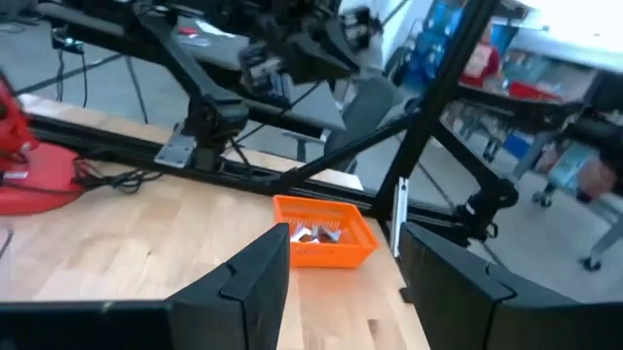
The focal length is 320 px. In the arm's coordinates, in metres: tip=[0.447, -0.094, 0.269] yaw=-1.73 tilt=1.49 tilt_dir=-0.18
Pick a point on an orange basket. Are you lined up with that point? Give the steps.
Orange basket: at (321, 255)
Spot straight below the gripper: below the image
Error right in the image ≈ 0.070 m
Error up in the image ≈ 0.282 m
Image right, in the arm's axes = (cos(yaw), sin(yaw)) = (cos(-1.73), sin(-1.73)) = (-0.159, -0.987)
Image up, in the arm's axes = (-sin(yaw), cos(yaw)) = (0.987, -0.159)
Move = error right × image right + error up × image up = 0.070 × (-0.159, -0.987) + 0.282 × (0.987, -0.159) = (0.267, -0.114) m
New position = tip + move = (0.447, -0.094) + (0.267, -0.114) = (0.714, -0.208) m
Length of the move = √(0.267² + (-0.114)²) = 0.290 m
Lined up (within 0.02 m)? 0.290 ≥ 0.02, so no
